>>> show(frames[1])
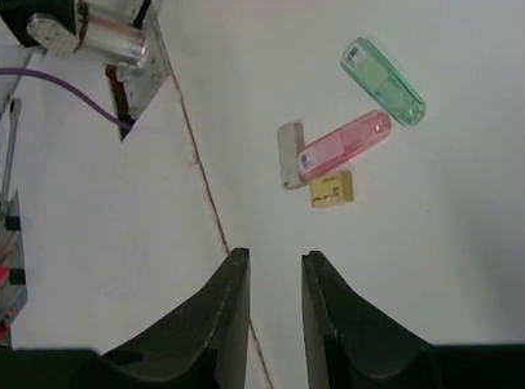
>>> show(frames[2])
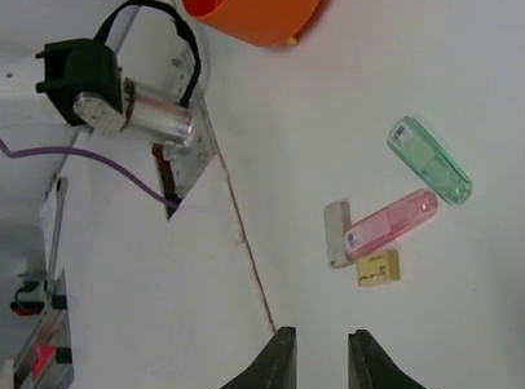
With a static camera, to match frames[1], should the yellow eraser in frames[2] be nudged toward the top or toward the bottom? toward the top
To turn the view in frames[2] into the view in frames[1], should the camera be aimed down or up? down
